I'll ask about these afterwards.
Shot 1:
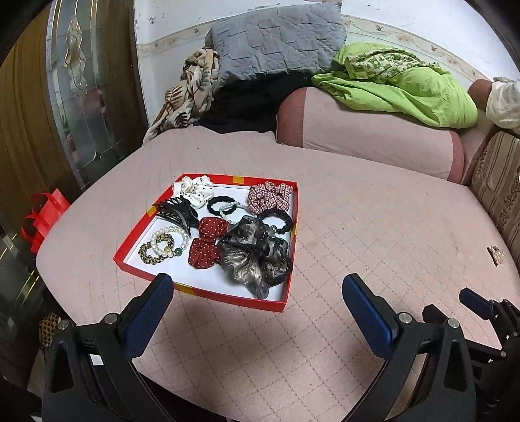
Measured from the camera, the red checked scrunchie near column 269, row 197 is 14 in away.
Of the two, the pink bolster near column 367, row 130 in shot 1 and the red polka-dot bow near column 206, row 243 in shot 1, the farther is the pink bolster.
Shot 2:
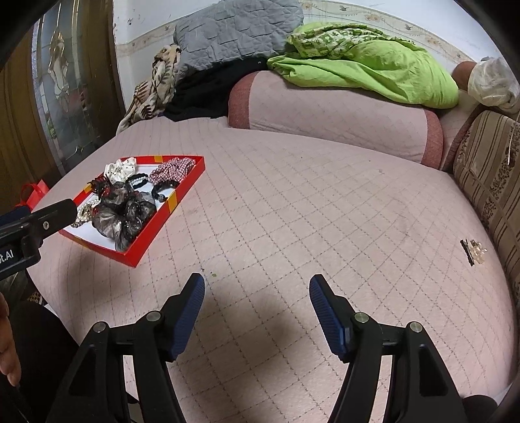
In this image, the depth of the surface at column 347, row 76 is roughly 17 in.
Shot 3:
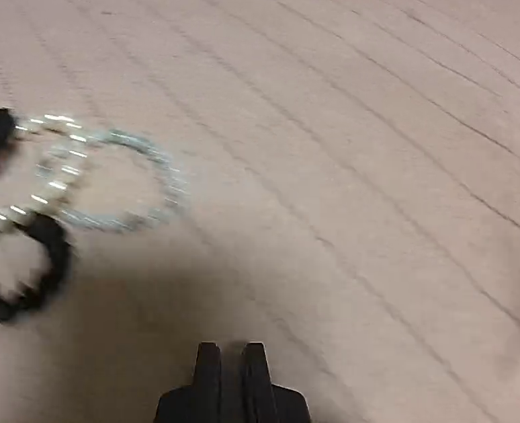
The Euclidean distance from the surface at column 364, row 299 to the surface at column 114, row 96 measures 6 in.
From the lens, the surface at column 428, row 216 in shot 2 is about 12 in away.
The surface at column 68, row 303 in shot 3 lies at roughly 5 in from the camera.
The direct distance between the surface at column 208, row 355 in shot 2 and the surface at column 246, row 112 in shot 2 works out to 27 in.
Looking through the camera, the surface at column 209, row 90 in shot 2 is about 25 in away.
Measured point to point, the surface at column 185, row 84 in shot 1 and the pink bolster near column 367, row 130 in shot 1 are 30 in apart.
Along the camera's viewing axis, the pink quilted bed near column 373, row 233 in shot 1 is 13 in out.
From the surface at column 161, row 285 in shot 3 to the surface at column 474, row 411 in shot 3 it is 5 in.
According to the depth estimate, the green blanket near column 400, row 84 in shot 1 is 18 in from the camera.
